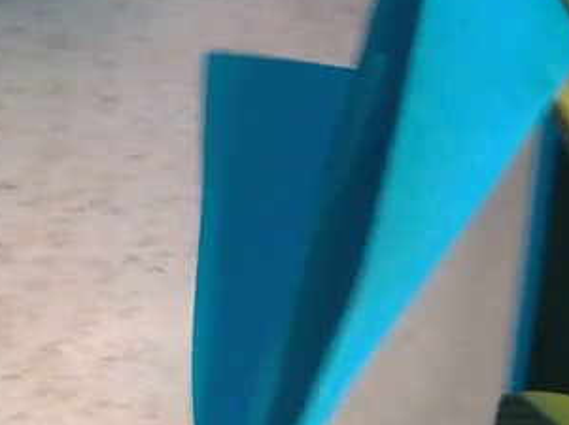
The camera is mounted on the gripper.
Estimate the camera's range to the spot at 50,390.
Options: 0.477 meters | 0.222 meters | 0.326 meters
0.222 meters
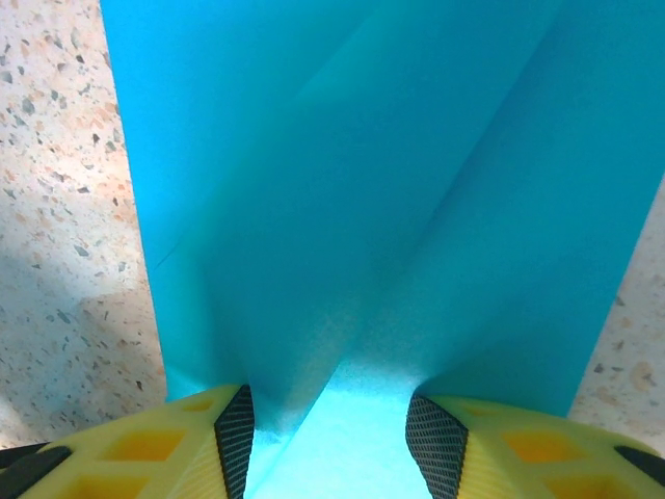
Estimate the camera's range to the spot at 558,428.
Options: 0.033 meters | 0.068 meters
0.068 meters
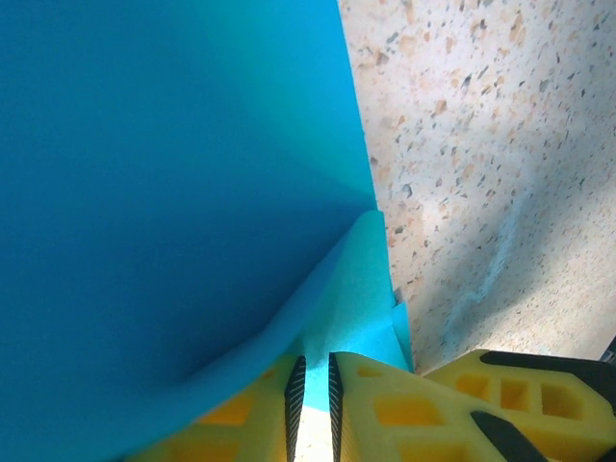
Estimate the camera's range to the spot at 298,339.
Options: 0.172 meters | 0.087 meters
0.087 meters
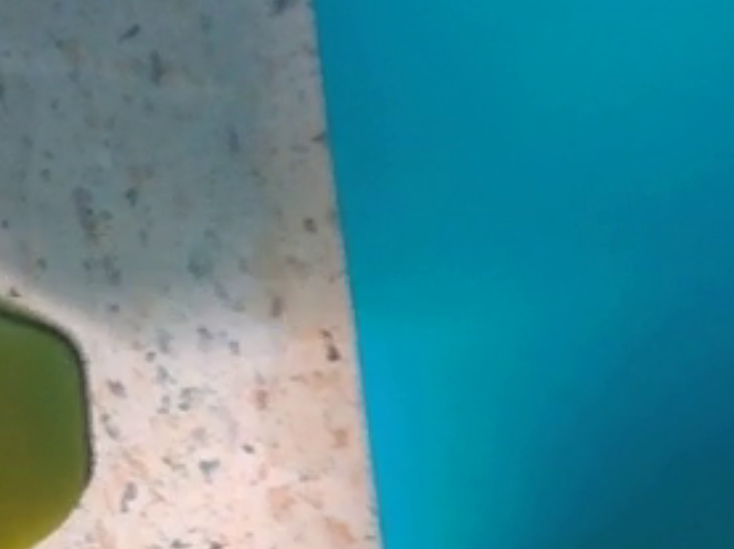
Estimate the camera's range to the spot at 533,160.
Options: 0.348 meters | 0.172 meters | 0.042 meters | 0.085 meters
0.085 meters
